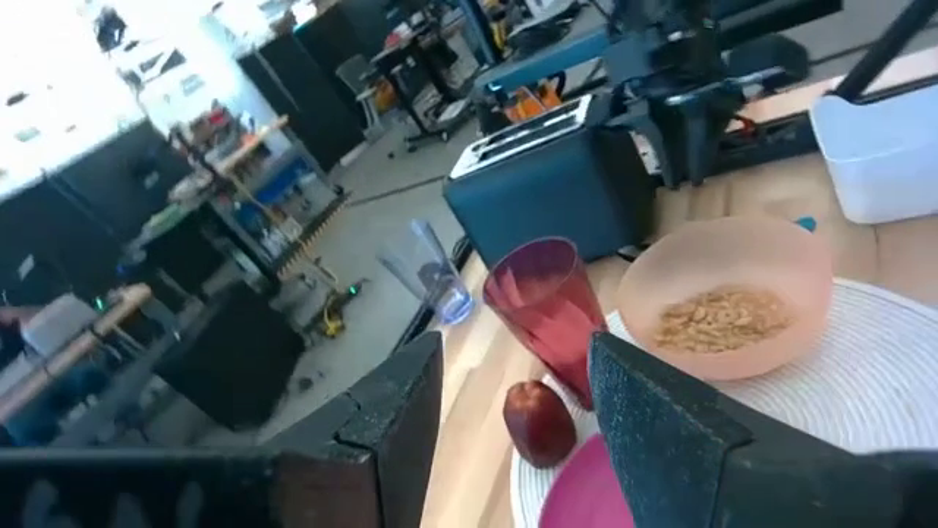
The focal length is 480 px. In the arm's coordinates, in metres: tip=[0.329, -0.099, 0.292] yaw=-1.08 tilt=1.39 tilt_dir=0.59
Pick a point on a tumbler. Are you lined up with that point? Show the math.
Tumbler: pixel (550, 307)
Going straight down, the gripper lands: below the image
Gap right in the image ≈ -0.025 m
Gap up in the image ≈ 0.219 m
Image right, in the arm's axes = (cos(yaw), sin(yaw)) = (cos(-1.08), sin(-1.08)) = (0.471, -0.882)
Image up, in the arm's axes = (-sin(yaw), cos(yaw)) = (0.882, 0.471)
Move = gap right × image right + gap up × image up = -0.025 × (0.471, -0.882) + 0.219 × (0.882, 0.471) = (0.181, 0.125) m
Target = tip + move = (0.329, -0.099) + (0.181, 0.125) = (0.510, 0.026) m
Distance to move = √(0.181² + 0.125²) = 0.220 m
Lined up (within 0.02 m)? 0.220 ≥ 0.02, so no
